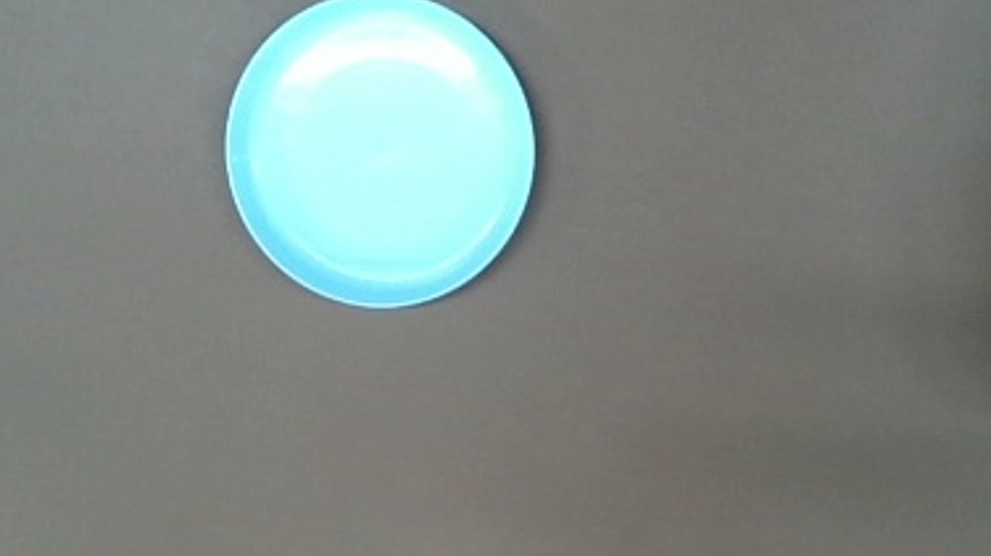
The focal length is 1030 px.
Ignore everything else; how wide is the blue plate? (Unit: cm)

~18.7 centimeters

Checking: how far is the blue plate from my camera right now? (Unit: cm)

~62.0 centimeters

